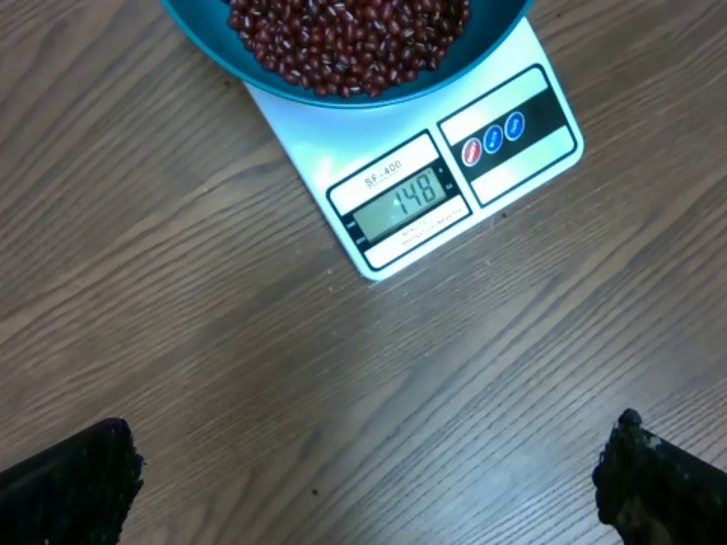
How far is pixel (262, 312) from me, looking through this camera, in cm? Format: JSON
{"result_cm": 30.5}
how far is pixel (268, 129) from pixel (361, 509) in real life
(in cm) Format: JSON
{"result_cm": 24.8}
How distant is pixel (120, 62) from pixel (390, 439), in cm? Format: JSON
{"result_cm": 28.0}
